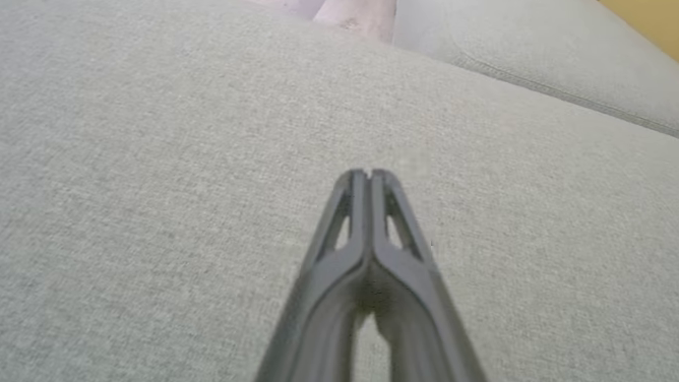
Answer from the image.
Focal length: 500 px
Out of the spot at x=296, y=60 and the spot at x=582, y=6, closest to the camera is the spot at x=296, y=60.
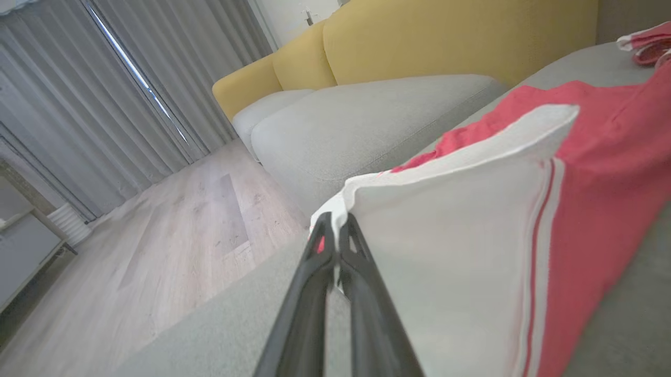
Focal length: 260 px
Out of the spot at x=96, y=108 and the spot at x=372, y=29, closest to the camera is the spot at x=372, y=29.
